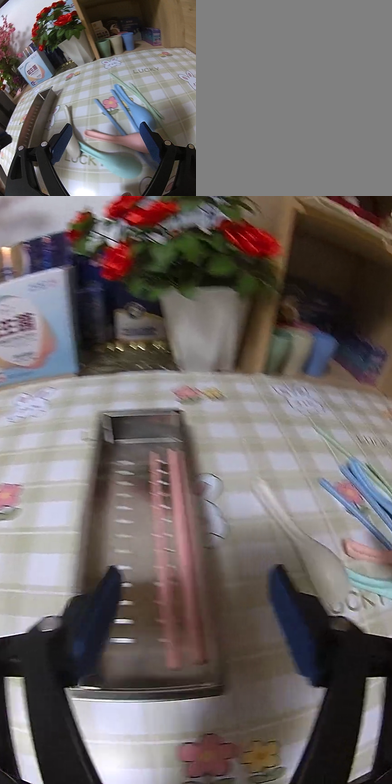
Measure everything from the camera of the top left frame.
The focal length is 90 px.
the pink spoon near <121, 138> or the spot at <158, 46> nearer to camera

The pink spoon near <121, 138> is closer to the camera.

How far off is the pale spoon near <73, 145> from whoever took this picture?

Maybe 0.160m.

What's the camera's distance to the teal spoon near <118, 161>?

The teal spoon near <118, 161> sits about 0.122m away.

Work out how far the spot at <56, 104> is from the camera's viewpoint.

It's roughly 0.301m from the lens.

